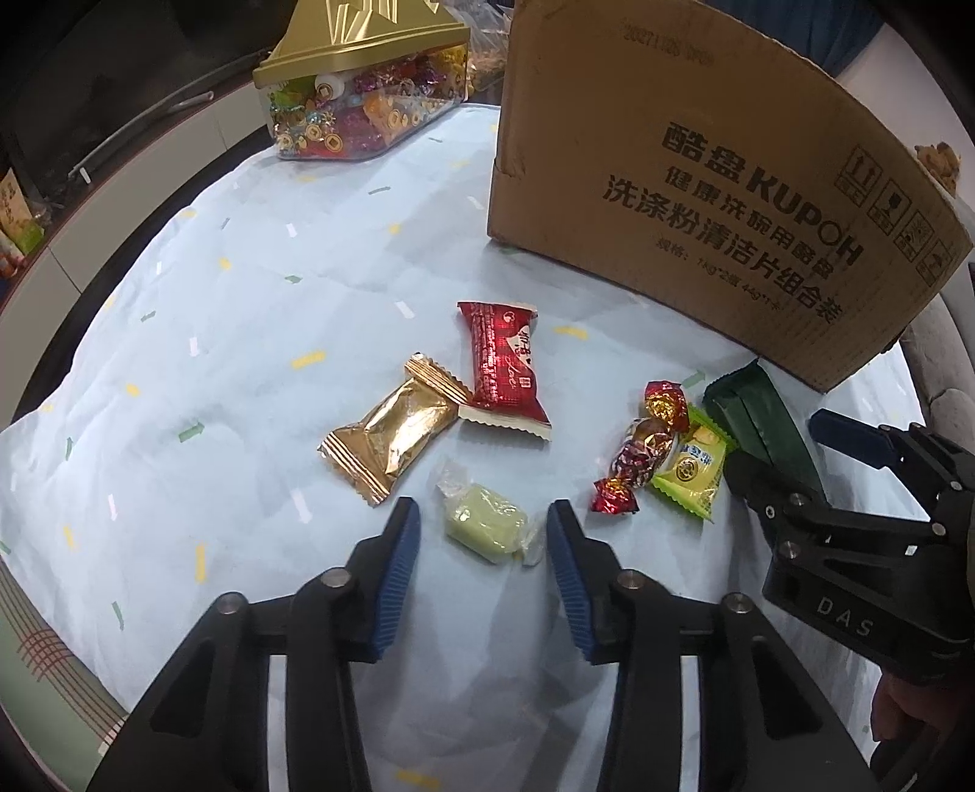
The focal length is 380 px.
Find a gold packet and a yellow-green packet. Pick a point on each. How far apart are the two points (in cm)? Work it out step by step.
Gold packet: at (373, 449), depth: about 12.2 cm
Yellow-green packet: at (692, 479), depth: about 12.4 cm
Gap in the image plane: about 11.6 cm
Depth gap = 12.4 - 12.2 = 0.2 cm
Distance = sqrt(gap in the image plane^2 + depth gap^2) = sqrt(11.6^2 + 0.2^2) = 11.6 cm
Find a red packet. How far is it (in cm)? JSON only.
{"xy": [506, 386], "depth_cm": 13.1}
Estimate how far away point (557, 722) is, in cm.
9.3
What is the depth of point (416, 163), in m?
0.229
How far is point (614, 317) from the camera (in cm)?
16.8
